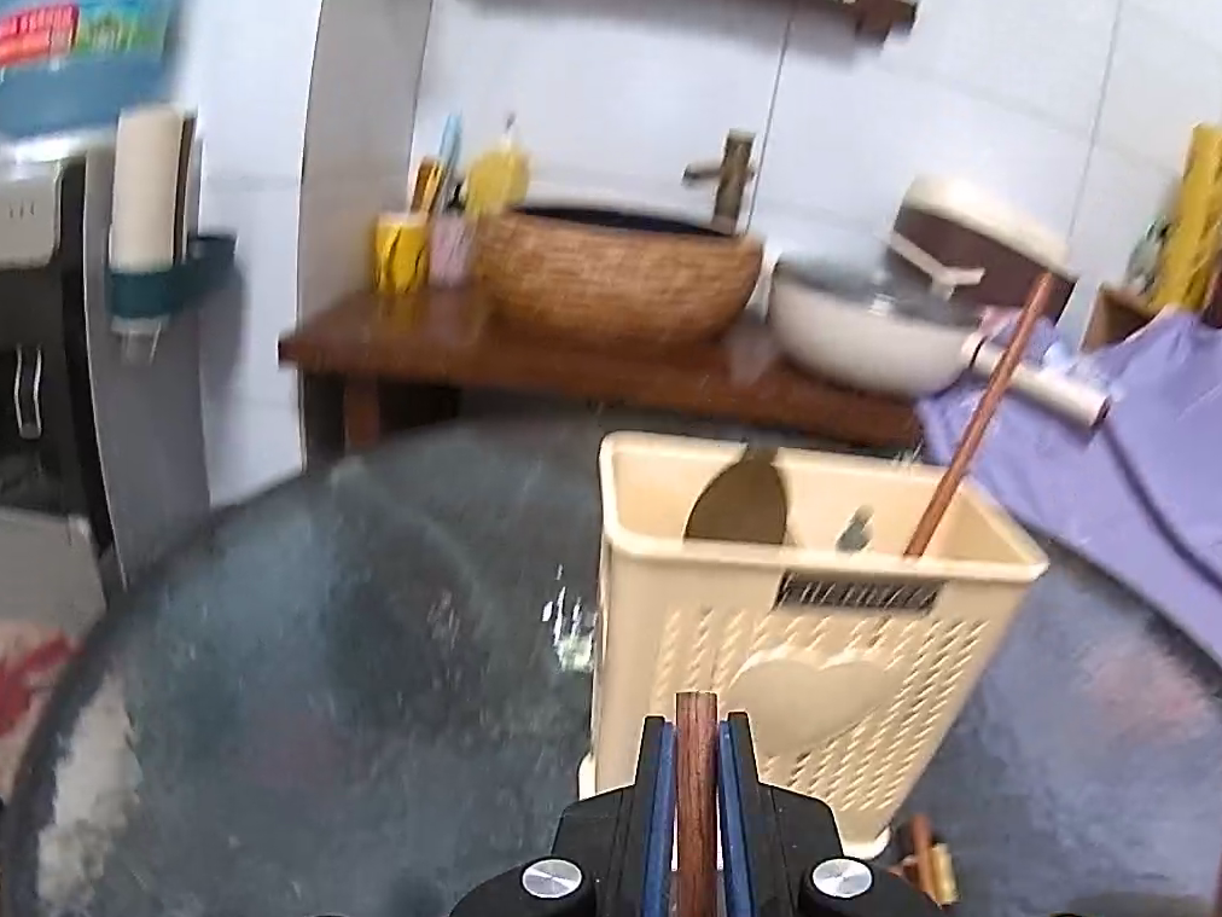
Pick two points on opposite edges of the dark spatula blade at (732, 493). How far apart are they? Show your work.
Physical size ≈ 3.1 cm
Opposite edges: (700, 492), (787, 497)
Size in the image = √((787 − 700)² + (497 − 492)²) = 87 px
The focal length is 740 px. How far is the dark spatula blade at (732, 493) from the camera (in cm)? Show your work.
Depth = focal length × physical size ÷ size in the image = 740 × 3.1 ÷ 87 = 26.4 cm
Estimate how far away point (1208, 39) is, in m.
0.941
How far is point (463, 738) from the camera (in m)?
0.324
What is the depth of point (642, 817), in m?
0.089
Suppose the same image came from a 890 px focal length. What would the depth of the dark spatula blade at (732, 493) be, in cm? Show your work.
Depth = focal length × physical size ÷ size in the image = 890 × 3.1 ÷ 87 = 31.7 cm
